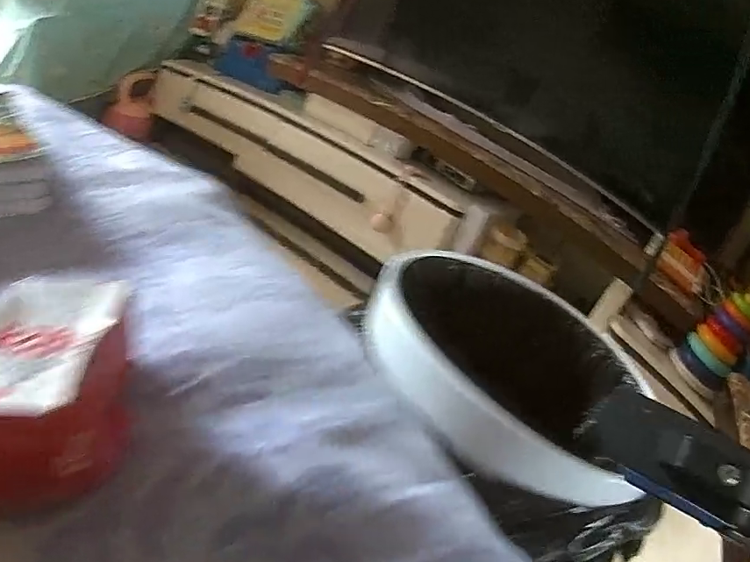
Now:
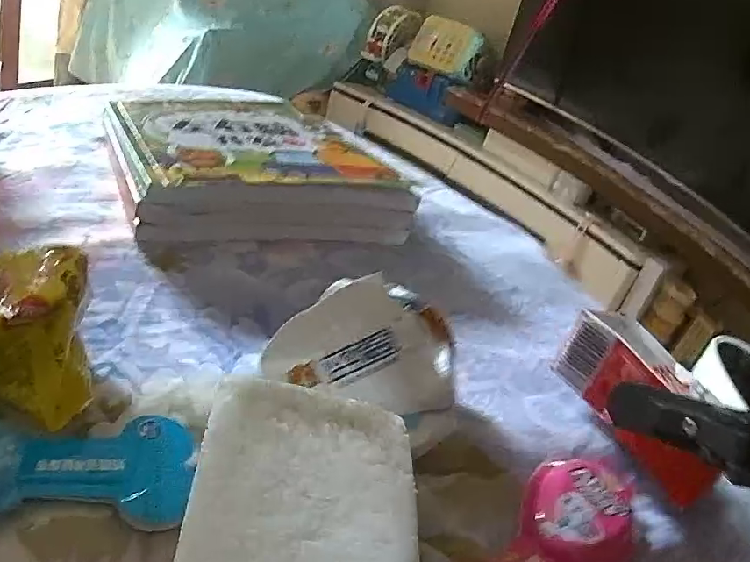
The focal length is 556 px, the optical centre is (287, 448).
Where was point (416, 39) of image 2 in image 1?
[244, 11]
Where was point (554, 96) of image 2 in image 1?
[383, 56]
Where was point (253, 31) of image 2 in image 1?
[81, 16]
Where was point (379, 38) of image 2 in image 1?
[210, 12]
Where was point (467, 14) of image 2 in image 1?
out of view
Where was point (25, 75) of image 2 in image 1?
out of view
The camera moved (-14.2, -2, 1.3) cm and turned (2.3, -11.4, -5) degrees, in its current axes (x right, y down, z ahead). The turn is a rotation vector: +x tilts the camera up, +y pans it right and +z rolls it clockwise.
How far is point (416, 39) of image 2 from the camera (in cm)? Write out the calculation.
Same point in image 1: (244, 11)
Lens distortion: too large to triangulate
Depth: about 128.1 cm
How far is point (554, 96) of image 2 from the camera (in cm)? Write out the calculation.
Same point in image 1: (383, 56)
Lens distortion: too large to triangulate
Depth: about 110.7 cm
